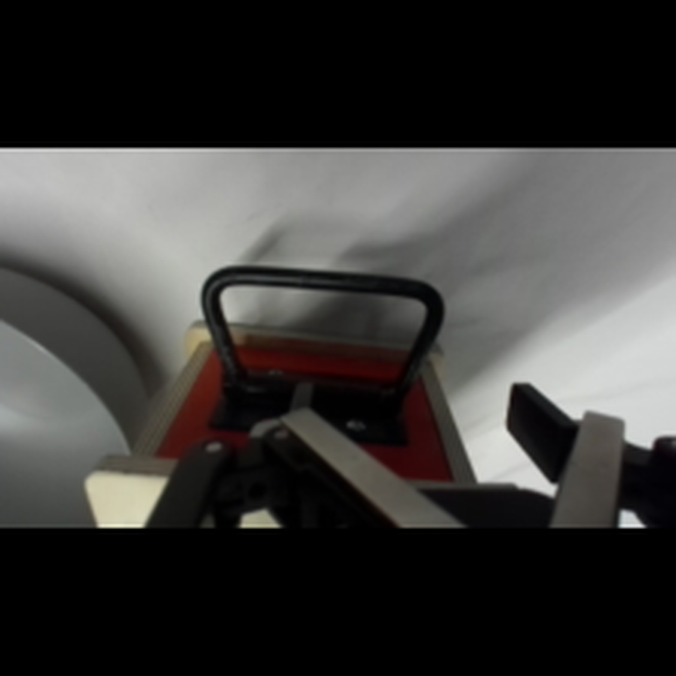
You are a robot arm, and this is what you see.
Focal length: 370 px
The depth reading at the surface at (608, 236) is 7.3 in.
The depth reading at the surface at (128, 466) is 4.9 in.
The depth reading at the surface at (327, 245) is 7.4 in.
